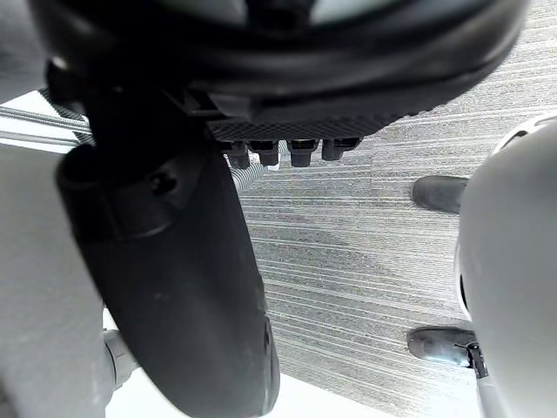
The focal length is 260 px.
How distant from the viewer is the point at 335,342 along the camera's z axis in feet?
2.146

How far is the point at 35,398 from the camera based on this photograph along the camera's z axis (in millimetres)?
107

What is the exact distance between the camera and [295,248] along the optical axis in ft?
2.251

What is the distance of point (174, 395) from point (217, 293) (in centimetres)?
3.0

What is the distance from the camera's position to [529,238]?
0.148 m

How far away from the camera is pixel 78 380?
0.138m

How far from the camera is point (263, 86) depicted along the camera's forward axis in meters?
0.051

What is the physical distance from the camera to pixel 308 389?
628mm

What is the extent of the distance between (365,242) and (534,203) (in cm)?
46.4

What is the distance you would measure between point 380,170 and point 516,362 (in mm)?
472

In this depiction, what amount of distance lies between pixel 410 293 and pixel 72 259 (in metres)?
0.602

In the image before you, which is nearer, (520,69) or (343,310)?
(520,69)

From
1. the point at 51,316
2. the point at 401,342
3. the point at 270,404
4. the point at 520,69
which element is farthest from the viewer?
the point at 401,342

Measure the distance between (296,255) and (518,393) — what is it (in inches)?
21.63

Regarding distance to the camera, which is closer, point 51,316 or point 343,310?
point 51,316

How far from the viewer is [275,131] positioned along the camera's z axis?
0.235ft

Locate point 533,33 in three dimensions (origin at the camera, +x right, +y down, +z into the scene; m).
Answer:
(0.449, -0.320, 0.445)

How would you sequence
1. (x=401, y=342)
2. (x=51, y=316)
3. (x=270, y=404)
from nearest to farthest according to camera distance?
(x=270, y=404) < (x=51, y=316) < (x=401, y=342)

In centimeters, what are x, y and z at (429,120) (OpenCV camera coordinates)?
(29.8, -18.7, 52.8)

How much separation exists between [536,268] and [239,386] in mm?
169

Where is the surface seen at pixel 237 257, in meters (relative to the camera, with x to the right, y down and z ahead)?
(-0.011, 0.011, 0.067)

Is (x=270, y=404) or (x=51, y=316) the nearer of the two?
(x=270, y=404)

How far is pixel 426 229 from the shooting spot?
543 mm
